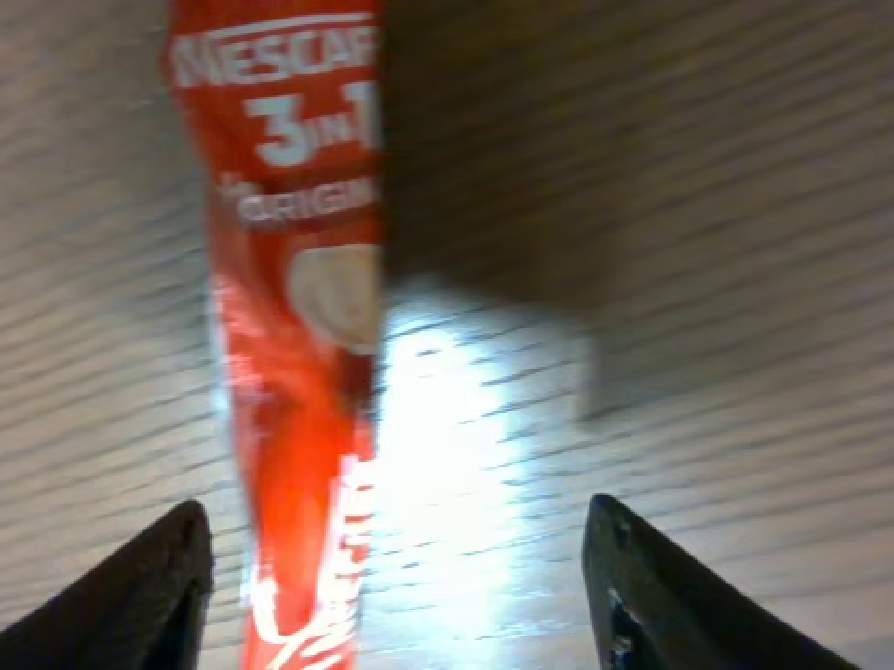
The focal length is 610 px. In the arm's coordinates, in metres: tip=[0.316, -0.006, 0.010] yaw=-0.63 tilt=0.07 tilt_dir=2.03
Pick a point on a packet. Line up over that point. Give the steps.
Packet: at (270, 58)
Going straight down, the gripper lands at: (394, 466)
Error right in the picture ≈ -0.016 m
Error up in the picture ≈ 0.071 m
Picture right, in the arm's axes = (cos(yaw), sin(yaw)) = (cos(-0.63), sin(-0.63)) = (0.808, -0.589)
Picture up, in the arm's axes = (-sin(yaw), cos(yaw)) = (0.589, 0.808)
Move = error right × picture right + error up × picture up = -0.016 × (0.808, -0.589) + 0.071 × (0.589, 0.808) = (0.029, 0.067) m
New position = tip + move = (0.316, -0.006) + (0.029, 0.067) = (0.345, 0.061) m
Length of the move = √(0.029² + 0.067²) = 0.073 m
Lined up already (within 0.02 m)? 0.073 ≥ 0.02, so no
